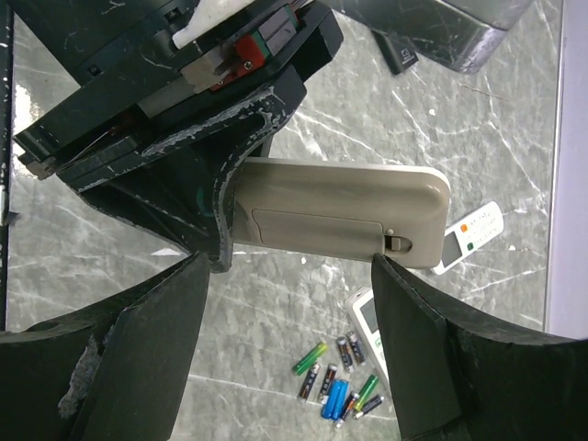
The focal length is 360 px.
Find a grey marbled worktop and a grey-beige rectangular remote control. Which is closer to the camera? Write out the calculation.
Grey marbled worktop: at (514, 130), depth ≈ 54.2 cm
Grey-beige rectangular remote control: at (339, 217), depth ≈ 14.1 cm
Compare the depths: 14.1 < 54.2
Closer to the camera: grey-beige rectangular remote control
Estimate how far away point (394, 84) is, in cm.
43.5
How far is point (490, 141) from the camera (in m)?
0.518
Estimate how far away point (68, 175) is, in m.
0.130
